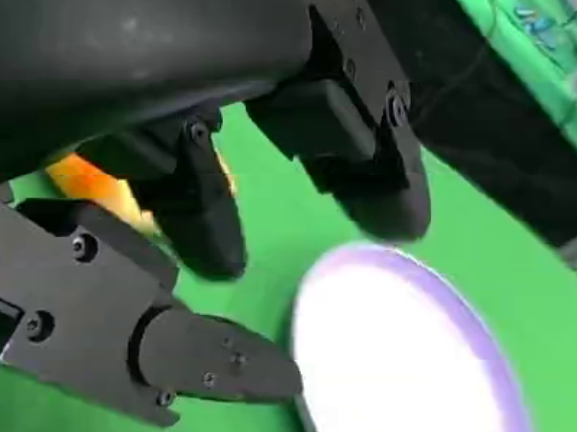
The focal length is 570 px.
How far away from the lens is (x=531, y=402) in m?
0.437

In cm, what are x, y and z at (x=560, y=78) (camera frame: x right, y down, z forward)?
(43.5, -22.1, 88.8)

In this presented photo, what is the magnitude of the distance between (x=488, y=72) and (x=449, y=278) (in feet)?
1.759

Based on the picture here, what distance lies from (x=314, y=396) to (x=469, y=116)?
2.448 feet

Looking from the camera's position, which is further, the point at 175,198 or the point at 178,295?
the point at 178,295

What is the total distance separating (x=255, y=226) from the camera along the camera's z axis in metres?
0.367

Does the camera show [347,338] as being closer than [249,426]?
No

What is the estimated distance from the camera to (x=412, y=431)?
1.095ft

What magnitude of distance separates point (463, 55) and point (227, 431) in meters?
0.779

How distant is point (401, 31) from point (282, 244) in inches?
24.98

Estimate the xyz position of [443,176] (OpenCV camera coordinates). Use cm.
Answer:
(16.5, -4.2, 59.9)

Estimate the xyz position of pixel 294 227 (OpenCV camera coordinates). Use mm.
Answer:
(4, 8, 390)

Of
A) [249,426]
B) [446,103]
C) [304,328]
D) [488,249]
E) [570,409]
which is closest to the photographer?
[249,426]

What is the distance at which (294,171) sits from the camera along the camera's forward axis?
432 mm

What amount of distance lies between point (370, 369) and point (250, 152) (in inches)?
6.78

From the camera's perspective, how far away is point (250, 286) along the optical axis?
0.331 metres

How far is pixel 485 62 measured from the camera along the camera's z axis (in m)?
0.884

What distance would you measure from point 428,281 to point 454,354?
0.055 meters

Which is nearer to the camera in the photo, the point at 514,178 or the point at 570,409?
the point at 570,409

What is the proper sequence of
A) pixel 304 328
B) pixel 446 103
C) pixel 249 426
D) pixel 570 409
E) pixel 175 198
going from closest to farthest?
pixel 175 198 < pixel 249 426 < pixel 304 328 < pixel 570 409 < pixel 446 103

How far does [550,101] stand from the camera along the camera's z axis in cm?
88.8

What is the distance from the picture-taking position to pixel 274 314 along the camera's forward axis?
330 millimetres

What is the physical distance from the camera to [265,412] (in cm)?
28.4
